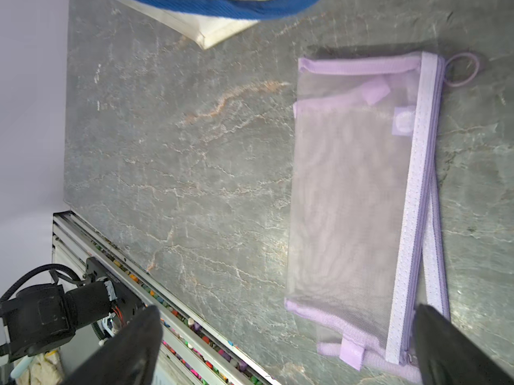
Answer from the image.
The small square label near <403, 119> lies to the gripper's right.
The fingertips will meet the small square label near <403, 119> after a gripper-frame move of 9.0 cm to the right, 2.5 cm up and 14.5 cm forward.
